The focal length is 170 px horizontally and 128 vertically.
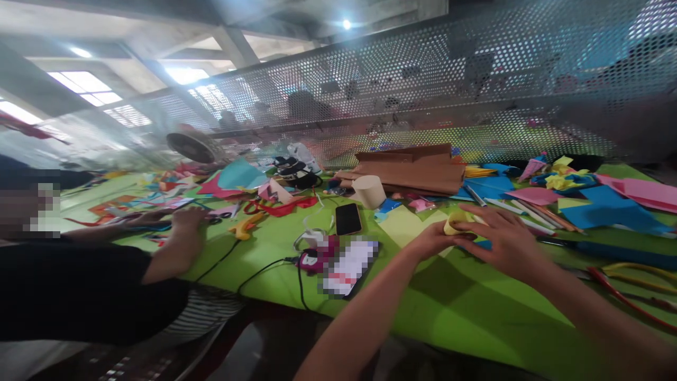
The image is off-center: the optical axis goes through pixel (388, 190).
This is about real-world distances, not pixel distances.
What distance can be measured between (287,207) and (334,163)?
35.7 centimetres

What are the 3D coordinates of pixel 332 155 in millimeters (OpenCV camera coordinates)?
(-314, -258, 941)

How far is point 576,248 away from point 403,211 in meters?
0.37

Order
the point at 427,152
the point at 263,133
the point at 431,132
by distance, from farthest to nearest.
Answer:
the point at 431,132 > the point at 263,133 > the point at 427,152

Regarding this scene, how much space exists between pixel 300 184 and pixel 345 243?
0.47 meters

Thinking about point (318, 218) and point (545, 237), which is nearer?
point (545, 237)

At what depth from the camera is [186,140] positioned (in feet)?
2.27

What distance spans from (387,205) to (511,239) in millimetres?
332

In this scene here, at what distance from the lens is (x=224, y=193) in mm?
718

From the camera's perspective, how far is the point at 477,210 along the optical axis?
277mm

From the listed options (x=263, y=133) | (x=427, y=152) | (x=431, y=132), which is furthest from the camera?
(x=431, y=132)

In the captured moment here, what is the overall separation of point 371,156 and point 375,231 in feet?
1.37

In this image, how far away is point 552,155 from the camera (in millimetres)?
601

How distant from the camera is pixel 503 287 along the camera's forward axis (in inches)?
11.76

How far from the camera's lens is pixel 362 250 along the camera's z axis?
0.41 metres

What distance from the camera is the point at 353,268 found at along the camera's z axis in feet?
1.33

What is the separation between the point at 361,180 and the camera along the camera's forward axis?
0.48 metres

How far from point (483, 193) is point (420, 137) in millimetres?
636

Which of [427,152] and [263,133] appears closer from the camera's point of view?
[427,152]

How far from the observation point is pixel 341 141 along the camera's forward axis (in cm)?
115.1

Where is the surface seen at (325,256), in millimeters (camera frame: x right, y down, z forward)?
(-154, 214, 409)

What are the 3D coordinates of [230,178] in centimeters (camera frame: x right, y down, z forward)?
(-73.9, -7.3, 78.5)

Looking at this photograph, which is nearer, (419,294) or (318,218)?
(419,294)
